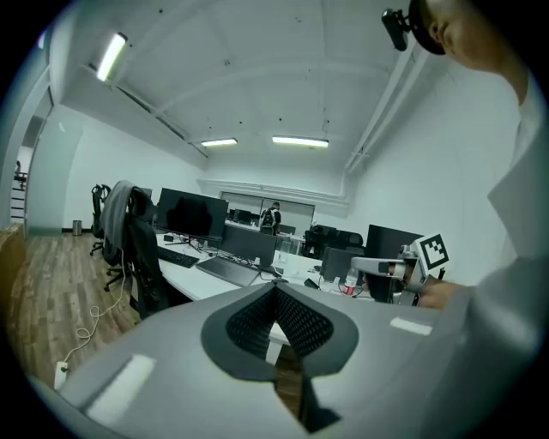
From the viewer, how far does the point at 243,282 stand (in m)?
0.644

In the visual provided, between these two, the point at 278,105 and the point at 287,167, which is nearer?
the point at 278,105

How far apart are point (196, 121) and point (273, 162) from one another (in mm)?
2625

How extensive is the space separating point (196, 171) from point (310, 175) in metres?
4.101

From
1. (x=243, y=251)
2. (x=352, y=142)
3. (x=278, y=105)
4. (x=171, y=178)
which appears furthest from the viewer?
(x=171, y=178)

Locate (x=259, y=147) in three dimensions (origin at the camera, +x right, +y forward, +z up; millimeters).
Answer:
(-446, 3838, 2298)

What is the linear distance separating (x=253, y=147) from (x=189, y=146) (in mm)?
2332

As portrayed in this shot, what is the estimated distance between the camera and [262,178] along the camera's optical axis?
13.388ft

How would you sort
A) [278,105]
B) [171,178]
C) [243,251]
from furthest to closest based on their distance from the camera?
1. [171,178]
2. [278,105]
3. [243,251]

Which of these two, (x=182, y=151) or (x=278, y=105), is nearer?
(x=278, y=105)

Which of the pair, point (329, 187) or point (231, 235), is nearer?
point (231, 235)

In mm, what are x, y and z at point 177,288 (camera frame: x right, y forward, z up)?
(-452, 490, -329)

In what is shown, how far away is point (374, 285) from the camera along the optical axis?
20.0cm

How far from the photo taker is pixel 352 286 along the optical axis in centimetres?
61.7

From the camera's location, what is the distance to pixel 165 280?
52.7 cm

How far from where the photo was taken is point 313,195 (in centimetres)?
333.8

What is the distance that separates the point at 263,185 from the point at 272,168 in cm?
77.7

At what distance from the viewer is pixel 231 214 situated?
4452 mm

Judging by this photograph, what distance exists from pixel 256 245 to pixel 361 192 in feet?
10.043

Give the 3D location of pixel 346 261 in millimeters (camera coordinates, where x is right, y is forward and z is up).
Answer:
(508, 813, -299)

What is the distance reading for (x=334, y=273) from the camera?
2.734ft

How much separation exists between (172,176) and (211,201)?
3.781 m

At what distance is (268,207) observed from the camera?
4331 mm
